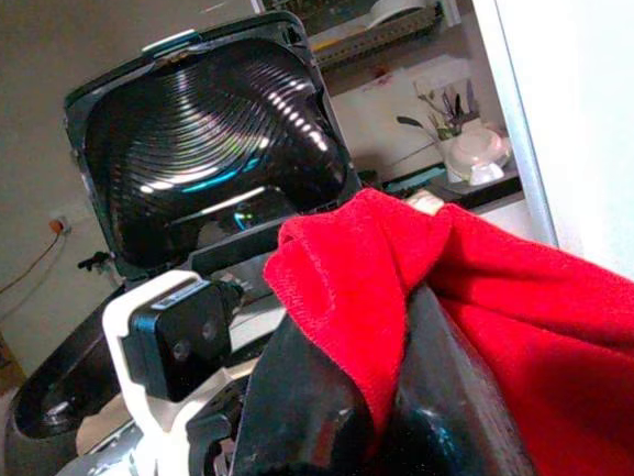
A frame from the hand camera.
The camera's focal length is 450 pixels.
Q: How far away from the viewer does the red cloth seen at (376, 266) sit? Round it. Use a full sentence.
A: Along the camera's viewing axis, the red cloth seen at (376, 266) is 7 cm out.
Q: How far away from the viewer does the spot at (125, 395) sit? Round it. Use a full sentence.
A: The camera depth at the spot at (125, 395) is 19 cm.
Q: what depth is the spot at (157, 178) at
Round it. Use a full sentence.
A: The image puts the spot at (157, 178) at a depth of 81 cm.
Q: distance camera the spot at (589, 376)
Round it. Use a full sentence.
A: In this image, the depth of the spot at (589, 376) is roughly 8 cm.
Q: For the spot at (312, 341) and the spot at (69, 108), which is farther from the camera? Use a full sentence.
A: From the camera's viewpoint, the farther of the spot at (312, 341) and the spot at (69, 108) is the spot at (69, 108).
